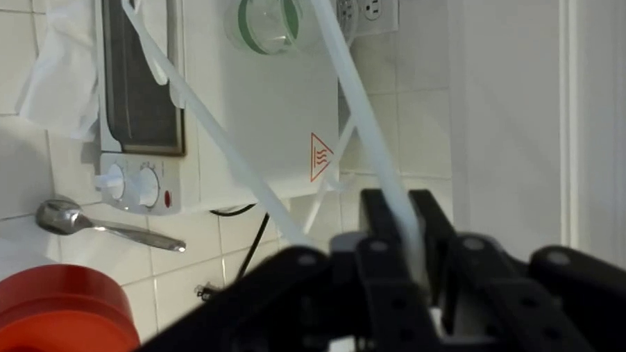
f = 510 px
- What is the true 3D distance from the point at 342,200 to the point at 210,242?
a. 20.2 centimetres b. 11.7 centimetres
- a. 20.2 centimetres
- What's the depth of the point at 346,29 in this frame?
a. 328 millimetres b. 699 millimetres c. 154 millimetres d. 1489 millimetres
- b. 699 millimetres
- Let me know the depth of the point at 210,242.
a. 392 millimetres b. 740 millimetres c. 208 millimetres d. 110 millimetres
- b. 740 millimetres
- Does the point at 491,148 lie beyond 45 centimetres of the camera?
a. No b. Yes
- a. No
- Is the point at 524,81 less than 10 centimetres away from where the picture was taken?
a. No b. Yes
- a. No
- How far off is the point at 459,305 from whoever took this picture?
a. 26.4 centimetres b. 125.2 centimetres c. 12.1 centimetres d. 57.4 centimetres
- c. 12.1 centimetres
